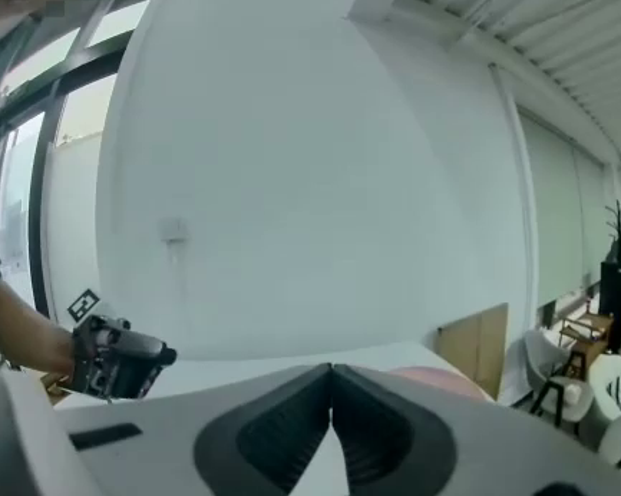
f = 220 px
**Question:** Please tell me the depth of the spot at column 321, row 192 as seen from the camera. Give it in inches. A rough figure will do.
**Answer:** Close to 33 in.

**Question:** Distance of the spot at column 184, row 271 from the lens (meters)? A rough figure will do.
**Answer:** Roughly 0.78 m from the viewpoint.

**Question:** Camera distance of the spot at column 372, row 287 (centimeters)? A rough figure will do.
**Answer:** 86 cm, roughly.

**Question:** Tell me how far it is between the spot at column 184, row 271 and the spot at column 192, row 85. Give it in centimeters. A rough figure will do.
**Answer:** About 79 cm apart.

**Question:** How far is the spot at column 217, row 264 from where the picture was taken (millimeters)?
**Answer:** The spot at column 217, row 264 sits about 794 mm away.

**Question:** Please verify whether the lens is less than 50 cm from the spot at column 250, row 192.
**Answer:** no

